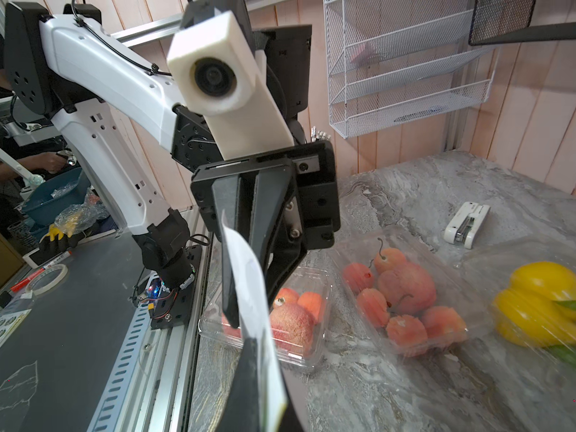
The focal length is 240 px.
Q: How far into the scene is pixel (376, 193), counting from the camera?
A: 63.4 centimetres
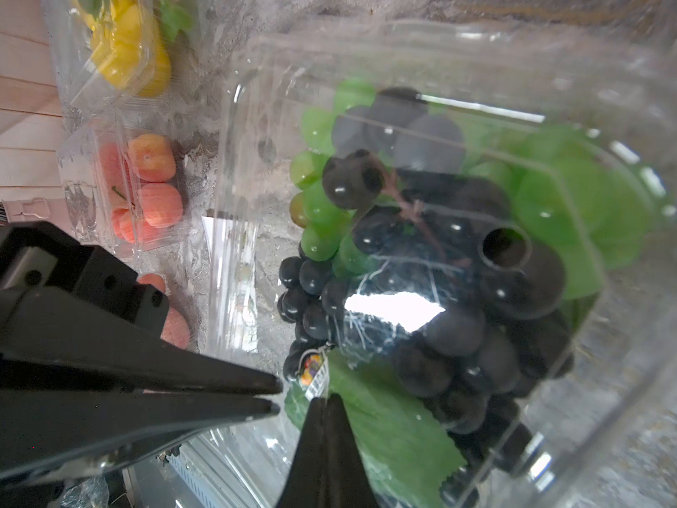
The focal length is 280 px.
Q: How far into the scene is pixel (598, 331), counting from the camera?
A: 12.2 centimetres
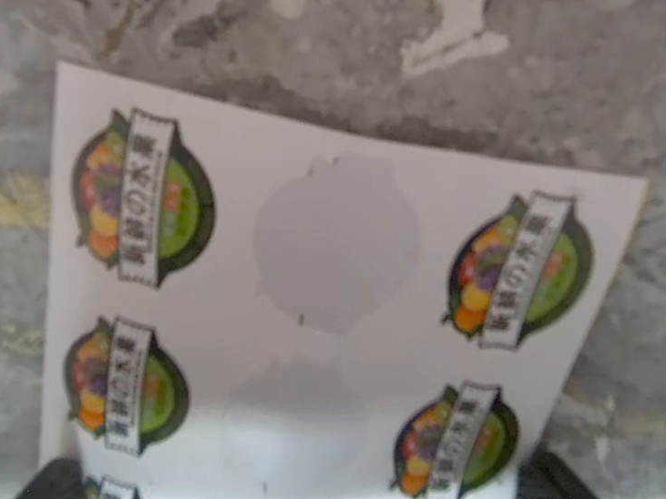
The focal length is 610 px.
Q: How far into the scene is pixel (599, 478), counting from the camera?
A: 10.3 centimetres
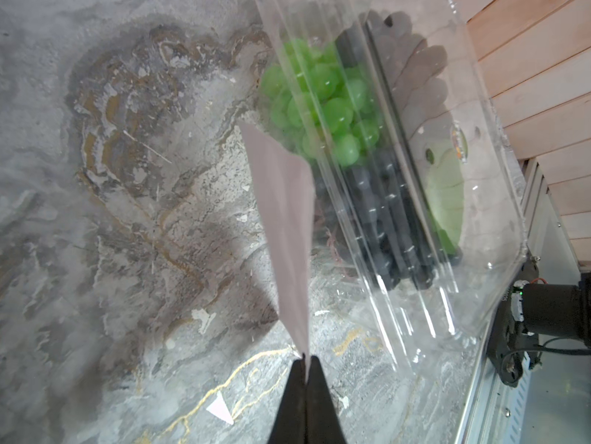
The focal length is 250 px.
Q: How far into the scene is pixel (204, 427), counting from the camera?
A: 13.3 centimetres
